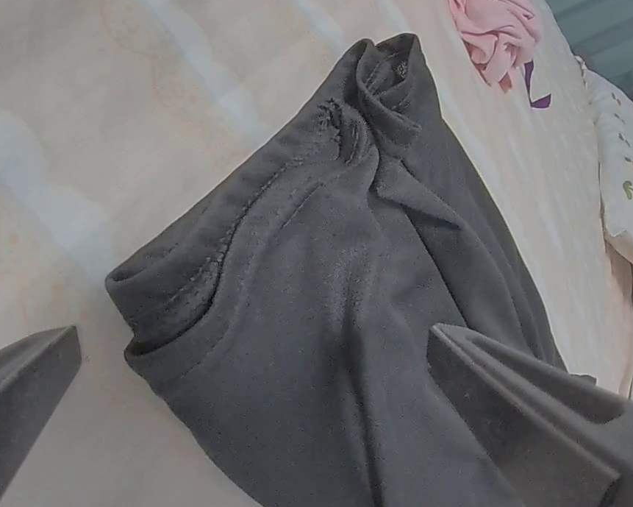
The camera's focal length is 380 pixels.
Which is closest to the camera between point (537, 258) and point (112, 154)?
Point (112, 154).
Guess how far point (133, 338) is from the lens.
Roughly 105 millimetres.
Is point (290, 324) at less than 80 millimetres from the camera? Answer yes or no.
No.
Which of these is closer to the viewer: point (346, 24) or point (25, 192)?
Point (25, 192).
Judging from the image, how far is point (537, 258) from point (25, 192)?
Roughly 403 millimetres.
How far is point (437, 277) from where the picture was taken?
Roughly 198 millimetres.
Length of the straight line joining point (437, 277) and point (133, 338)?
Roughly 147 millimetres.
